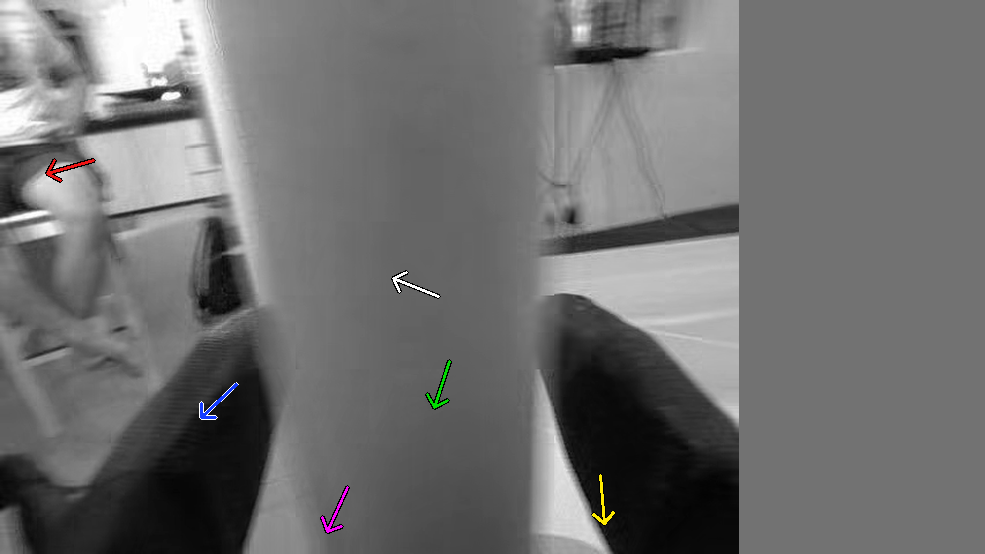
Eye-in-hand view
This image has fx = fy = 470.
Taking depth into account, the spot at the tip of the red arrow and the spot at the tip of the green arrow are 116.6 centimeters apart.
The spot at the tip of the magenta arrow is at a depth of 7.4 centimeters.
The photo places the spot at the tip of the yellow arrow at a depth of 7.1 centimeters.
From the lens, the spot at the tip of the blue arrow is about 6.3 centimeters away.
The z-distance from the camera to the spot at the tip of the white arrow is 5.8 centimeters.
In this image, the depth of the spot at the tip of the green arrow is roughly 6.3 centimeters.
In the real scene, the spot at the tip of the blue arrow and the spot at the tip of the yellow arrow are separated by 6.2 centimeters, point to point.
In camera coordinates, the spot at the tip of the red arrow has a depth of 97.2 centimeters.
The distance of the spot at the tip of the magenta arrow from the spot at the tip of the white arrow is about 4.4 centimeters.
